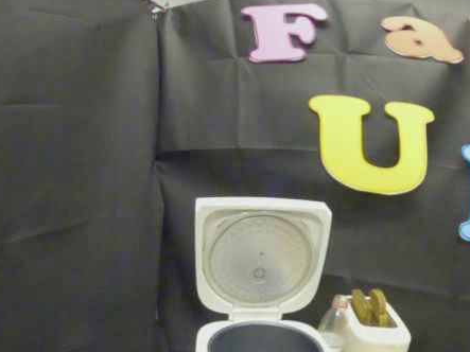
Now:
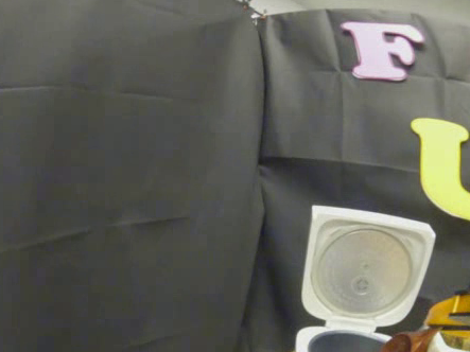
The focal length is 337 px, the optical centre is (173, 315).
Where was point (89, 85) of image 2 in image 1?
out of view
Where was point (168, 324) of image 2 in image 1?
[76, 335]
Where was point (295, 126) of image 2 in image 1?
[190, 118]
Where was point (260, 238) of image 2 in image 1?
[162, 234]
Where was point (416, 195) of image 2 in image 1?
[318, 174]
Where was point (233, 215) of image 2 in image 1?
[130, 216]
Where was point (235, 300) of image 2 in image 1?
[143, 301]
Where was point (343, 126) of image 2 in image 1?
[238, 112]
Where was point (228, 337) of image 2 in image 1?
[143, 339]
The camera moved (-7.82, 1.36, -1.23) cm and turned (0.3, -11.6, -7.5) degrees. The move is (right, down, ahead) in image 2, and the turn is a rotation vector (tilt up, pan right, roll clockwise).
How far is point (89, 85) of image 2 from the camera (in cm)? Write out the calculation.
Match in image 1: out of view, so can't triangulate
Estimated depth ≈ 60.9 cm
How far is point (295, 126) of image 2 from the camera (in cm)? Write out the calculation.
Match in image 1: (190, 118)
Lens distortion: too large to triangulate
Estimated depth ≈ 95.9 cm
